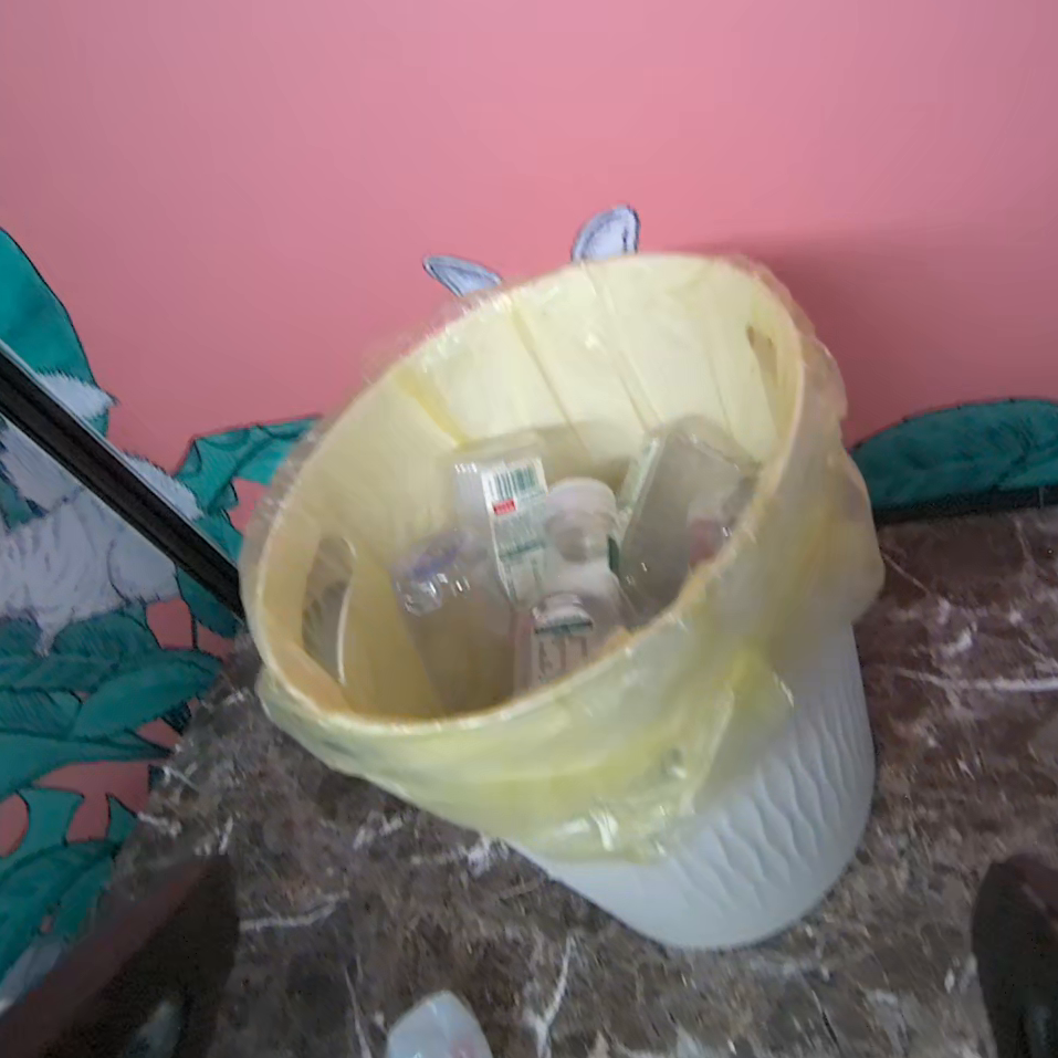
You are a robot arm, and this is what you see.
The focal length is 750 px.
The span of the thin translucent bag at (611, 348) from edge to edge is 23.0 centimetres.
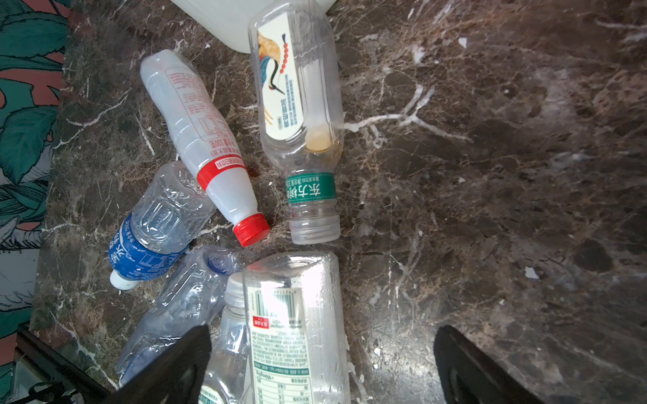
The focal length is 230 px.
The span of the bottle at (203, 138) from edge to edge is 5.2 centimetres.
